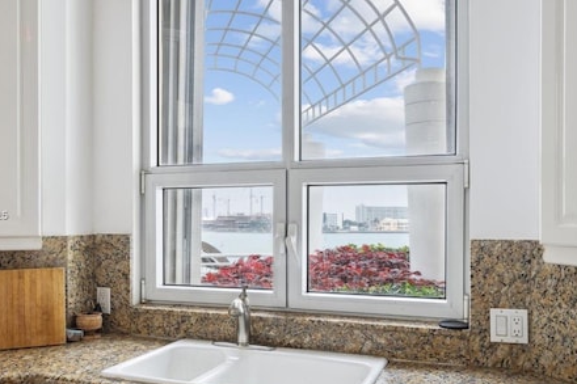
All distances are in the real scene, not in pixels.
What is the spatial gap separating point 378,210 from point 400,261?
22 cm

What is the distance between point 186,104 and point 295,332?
114 centimetres

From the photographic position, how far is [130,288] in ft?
7.22

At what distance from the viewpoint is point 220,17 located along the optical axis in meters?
2.34

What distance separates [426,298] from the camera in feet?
6.41

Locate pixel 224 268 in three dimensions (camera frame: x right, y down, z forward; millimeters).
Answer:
(-281, 335, 2258)

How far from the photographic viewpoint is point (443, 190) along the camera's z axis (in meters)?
1.97

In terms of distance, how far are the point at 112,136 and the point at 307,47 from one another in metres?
0.93

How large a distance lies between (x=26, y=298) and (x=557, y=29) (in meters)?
1.97

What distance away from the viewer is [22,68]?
6.19 feet

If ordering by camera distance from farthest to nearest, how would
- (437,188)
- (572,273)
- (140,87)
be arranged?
(140,87) > (437,188) > (572,273)

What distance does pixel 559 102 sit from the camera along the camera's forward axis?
1.34 metres

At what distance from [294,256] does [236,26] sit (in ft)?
3.41

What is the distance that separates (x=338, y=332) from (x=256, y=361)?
0.33 metres

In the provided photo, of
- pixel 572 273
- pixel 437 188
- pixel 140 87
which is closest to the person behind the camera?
pixel 572 273

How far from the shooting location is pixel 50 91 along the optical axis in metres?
2.13

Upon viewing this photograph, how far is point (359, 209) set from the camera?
2.09 metres

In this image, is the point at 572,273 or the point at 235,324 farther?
the point at 235,324

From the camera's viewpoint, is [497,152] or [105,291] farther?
[105,291]

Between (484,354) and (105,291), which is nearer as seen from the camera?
(484,354)

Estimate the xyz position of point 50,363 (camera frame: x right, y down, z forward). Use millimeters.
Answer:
(-821, 593, 1722)

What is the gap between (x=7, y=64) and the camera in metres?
1.87

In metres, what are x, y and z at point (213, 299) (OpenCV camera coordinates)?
(-0.32, 0.46, 2.19)
